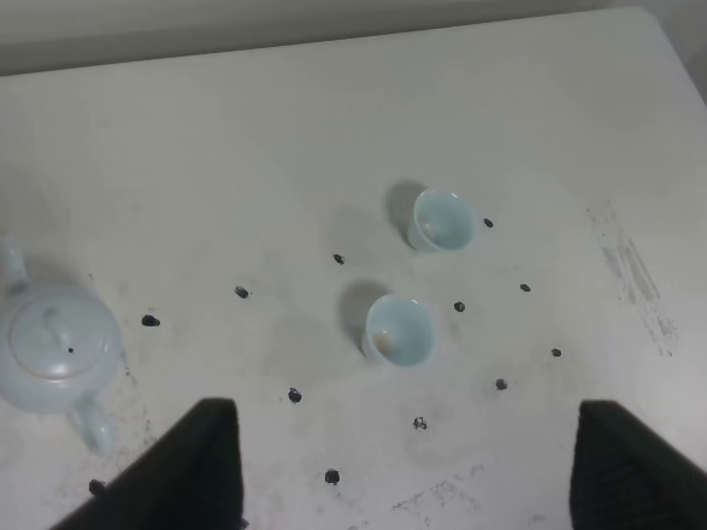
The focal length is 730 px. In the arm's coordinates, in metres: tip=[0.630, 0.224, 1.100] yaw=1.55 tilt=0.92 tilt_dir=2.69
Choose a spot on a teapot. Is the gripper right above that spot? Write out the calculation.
Teapot: pixel (60, 336)
Where the gripper would land: (89, 527)
Error right in the image ≈ -0.036 m
Error up in the image ≈ 0.095 m
Image right, in the arm's axes = (cos(yaw), sin(yaw)) = (cos(1.55), sin(1.55)) = (0.021, 1.000)
Image up, in the arm's axes = (-sin(yaw), cos(yaw)) = (-1.000, 0.021)
Move = error right × image right + error up × image up = -0.036 × (0.021, 1.000) + 0.095 × (-1.000, 0.021) = (-0.096, -0.034) m
Target = tip + move = (0.630, 0.224) + (-0.096, -0.034) = (0.534, 0.190) m
Distance to move = √((-0.096)² + (-0.034)²) = 0.102 m
Lined up (within 0.02 m)? 0.102 ≥ 0.02, so no
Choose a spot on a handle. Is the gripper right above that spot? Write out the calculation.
Handle: pixel (87, 416)
Where the gripper would land: (89, 527)
Error right in the image ≈ -0.010 m
Error up in the image ≈ 0.063 m
Image right, in the arm's axes = (cos(yaw), sin(yaw)) = (cos(1.55), sin(1.55)) = (0.021, 1.000)
Image up, in the arm's axes = (-sin(yaw), cos(yaw)) = (-1.000, 0.021)
Move = error right × image right + error up × image up = -0.010 × (0.021, 1.000) + 0.063 × (-1.000, 0.021) = (-0.063, -0.009) m
Target = tip + move = (0.630, 0.224) + (-0.063, -0.009) = (0.567, 0.215) m
Distance to move = √((-0.063)² + (-0.009)²) = 0.064 m
Lined up (within 0.02 m)? 0.064 ≥ 0.02, so no
